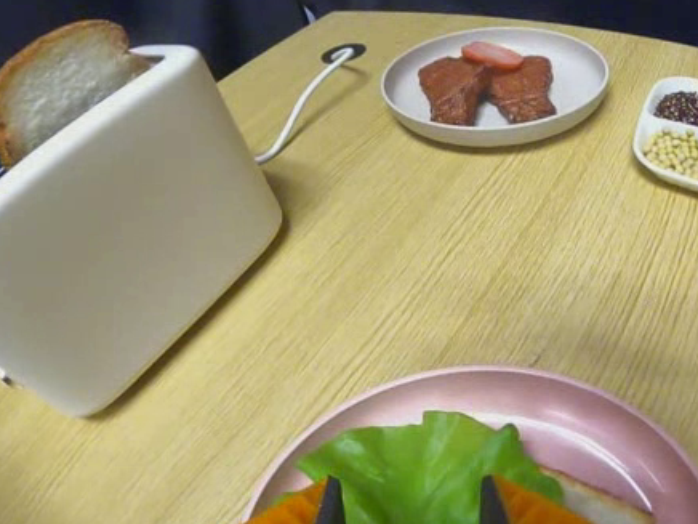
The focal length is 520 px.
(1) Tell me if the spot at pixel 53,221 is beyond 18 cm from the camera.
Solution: yes
